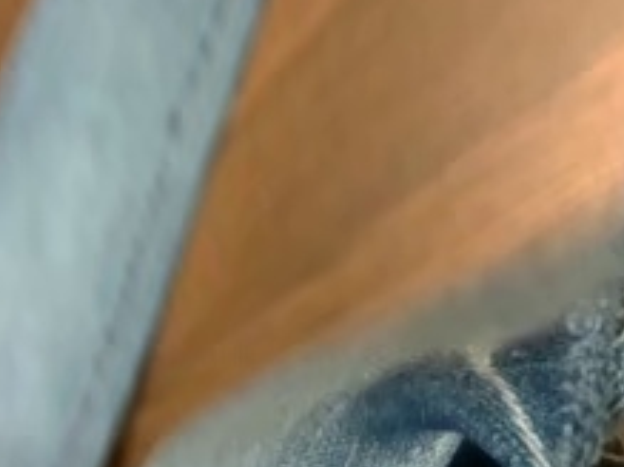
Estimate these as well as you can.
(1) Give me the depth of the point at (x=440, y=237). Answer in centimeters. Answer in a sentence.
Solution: It's about 49.4 cm away.
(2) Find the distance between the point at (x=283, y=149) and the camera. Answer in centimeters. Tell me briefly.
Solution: About 54.4 cm.
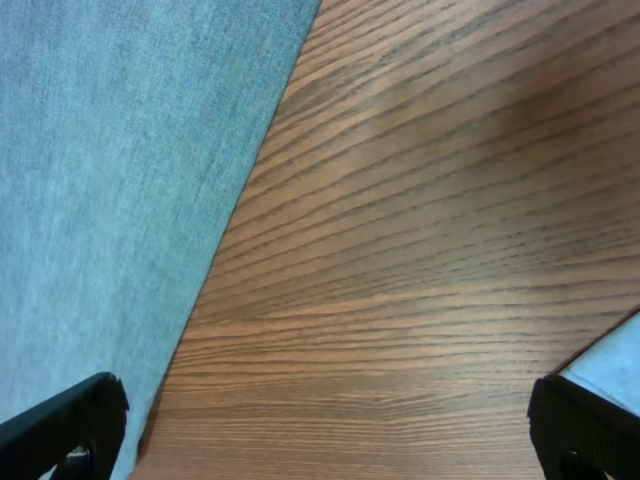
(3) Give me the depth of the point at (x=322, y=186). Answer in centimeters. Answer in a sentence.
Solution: It's about 22.9 cm away.
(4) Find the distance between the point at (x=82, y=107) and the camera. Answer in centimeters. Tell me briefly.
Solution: About 26.7 cm.
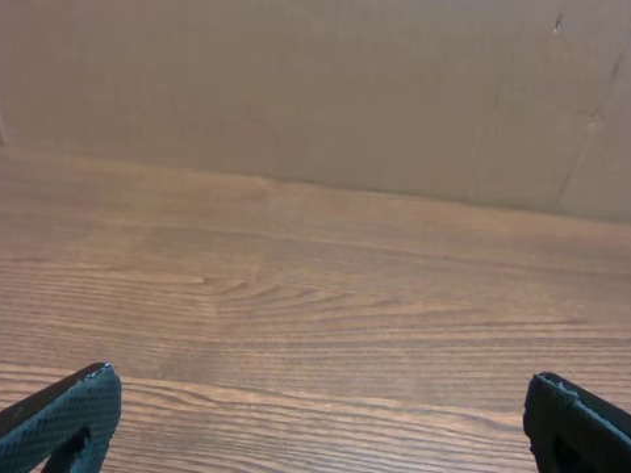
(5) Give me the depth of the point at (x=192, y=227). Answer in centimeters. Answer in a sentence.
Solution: It's about 47.7 cm away.
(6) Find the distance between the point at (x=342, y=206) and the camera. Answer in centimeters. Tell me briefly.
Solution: About 56.9 cm.
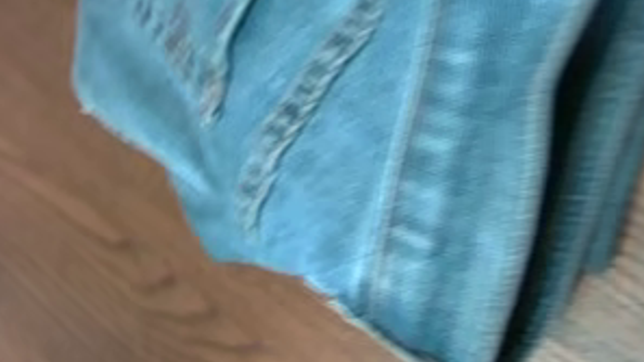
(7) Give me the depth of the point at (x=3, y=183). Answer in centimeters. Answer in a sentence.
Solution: It's about 45.1 cm away.
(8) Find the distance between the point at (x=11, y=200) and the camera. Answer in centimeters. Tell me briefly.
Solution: About 44.9 cm.
